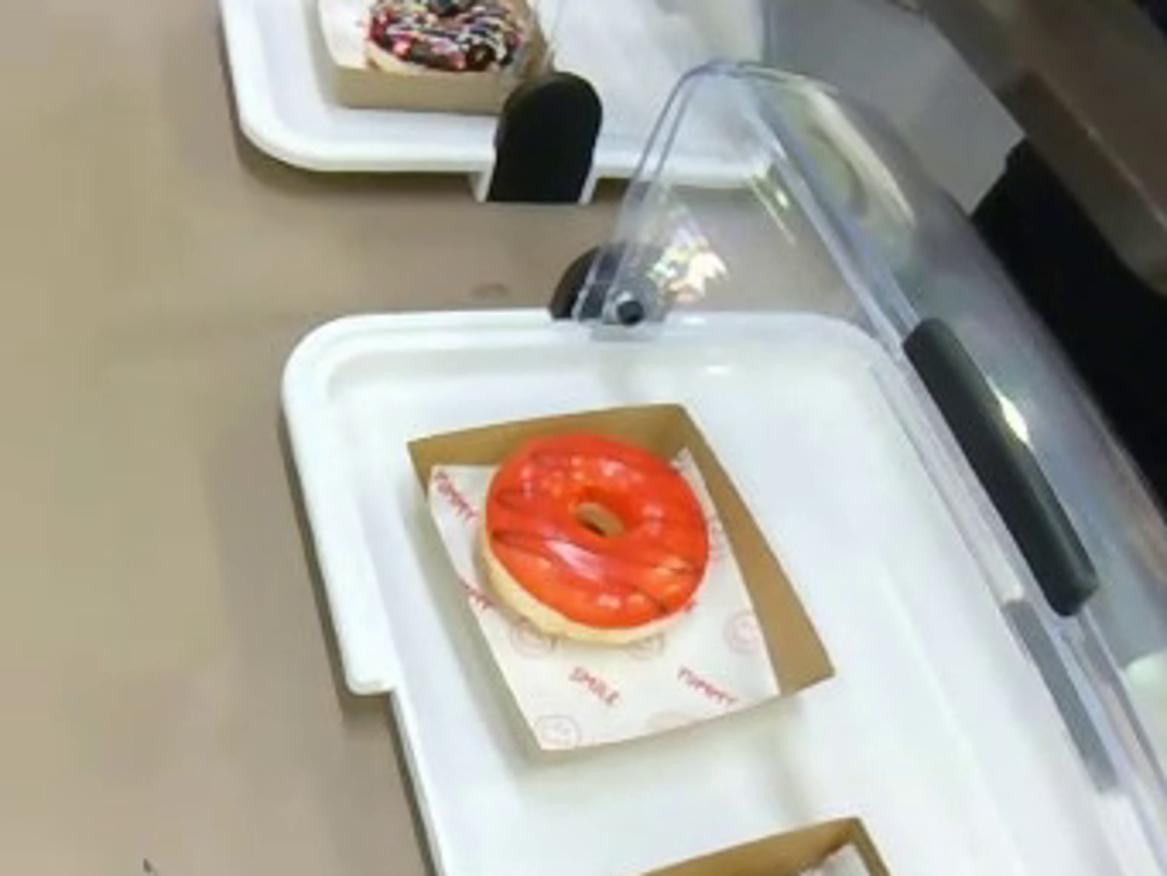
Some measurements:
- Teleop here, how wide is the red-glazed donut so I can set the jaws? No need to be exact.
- I'd estimate 90 mm.
